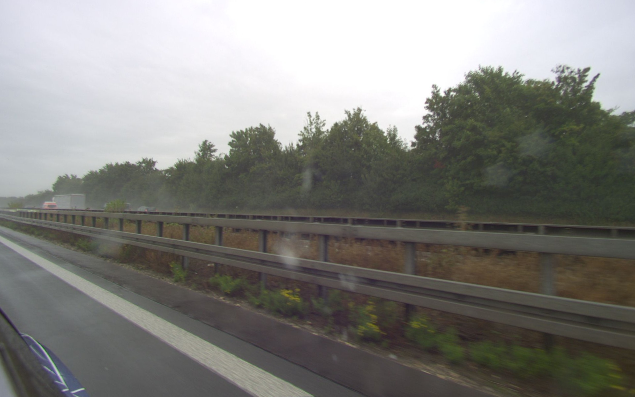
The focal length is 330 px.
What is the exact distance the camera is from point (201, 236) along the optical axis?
1011 cm

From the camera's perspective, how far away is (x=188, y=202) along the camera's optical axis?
55318mm

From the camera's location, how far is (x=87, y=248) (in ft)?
34.2

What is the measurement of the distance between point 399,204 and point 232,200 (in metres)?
25.9

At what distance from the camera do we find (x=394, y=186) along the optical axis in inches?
1211

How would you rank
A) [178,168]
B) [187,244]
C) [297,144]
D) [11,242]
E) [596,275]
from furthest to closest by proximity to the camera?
[178,168], [297,144], [11,242], [187,244], [596,275]

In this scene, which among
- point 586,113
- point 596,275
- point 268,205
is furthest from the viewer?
point 268,205

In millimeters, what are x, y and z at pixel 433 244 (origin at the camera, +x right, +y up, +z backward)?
(1343, -508, -3673)

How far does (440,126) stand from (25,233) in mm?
30419

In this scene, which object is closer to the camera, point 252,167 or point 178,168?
point 252,167

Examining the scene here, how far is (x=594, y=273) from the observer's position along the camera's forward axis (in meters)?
4.36

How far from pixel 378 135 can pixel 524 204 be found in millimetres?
15304

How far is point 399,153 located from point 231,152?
28.9 meters

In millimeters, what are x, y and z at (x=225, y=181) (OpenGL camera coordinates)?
(-13544, 2440, -51142)

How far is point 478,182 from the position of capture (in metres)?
25.8

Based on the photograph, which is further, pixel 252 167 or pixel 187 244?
pixel 252 167

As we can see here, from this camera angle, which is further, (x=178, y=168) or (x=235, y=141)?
(x=178, y=168)

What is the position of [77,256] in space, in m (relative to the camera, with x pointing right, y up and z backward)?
(-7.62, -1.87, -10.72)

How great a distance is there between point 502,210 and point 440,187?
562 cm

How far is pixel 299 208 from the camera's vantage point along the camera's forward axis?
129 ft

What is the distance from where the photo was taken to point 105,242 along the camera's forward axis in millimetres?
10761

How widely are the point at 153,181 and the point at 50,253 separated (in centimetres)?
6500

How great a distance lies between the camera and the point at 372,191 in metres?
32.0
